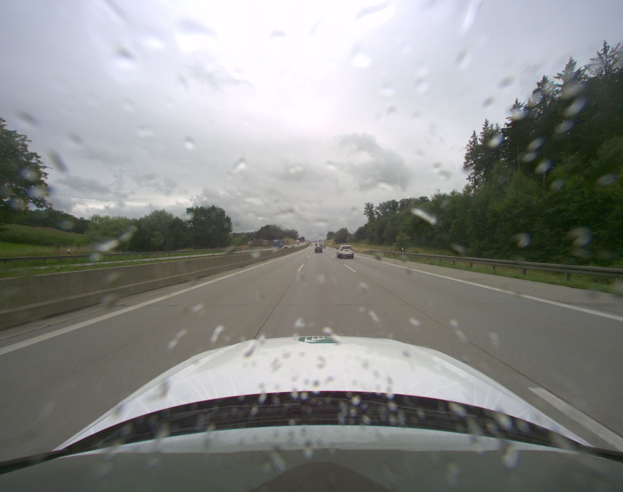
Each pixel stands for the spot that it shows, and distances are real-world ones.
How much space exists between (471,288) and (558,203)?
35507 millimetres

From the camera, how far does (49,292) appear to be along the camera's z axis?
562 cm

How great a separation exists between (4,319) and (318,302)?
6420mm

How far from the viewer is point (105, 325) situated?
15.7 ft

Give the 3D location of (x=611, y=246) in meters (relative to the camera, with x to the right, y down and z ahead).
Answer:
(33.85, 0.02, 26.57)

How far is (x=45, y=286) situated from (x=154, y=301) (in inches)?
86.6

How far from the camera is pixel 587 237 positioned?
27.6 meters

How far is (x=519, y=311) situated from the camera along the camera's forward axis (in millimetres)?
5423

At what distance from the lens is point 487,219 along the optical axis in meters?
41.9

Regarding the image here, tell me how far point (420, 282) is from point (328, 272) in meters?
5.61

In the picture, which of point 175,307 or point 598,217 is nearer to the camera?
point 175,307

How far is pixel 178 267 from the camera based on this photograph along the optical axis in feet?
35.4

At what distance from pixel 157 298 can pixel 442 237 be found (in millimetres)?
56709

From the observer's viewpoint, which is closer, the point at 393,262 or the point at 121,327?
the point at 121,327

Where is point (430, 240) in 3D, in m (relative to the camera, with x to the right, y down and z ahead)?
(29.37, -1.45, 58.81)

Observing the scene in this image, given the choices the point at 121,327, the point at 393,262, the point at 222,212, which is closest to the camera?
the point at 121,327

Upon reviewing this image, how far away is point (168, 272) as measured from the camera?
1013 cm

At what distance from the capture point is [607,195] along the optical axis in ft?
87.2

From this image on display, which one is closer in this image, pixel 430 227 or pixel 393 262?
pixel 393 262

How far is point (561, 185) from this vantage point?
30.8 metres

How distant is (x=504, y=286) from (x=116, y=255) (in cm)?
3636

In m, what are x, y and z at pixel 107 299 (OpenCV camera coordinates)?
(-5.94, 1.53, 7.07)

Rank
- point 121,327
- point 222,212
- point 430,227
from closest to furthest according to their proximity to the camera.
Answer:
point 121,327
point 430,227
point 222,212
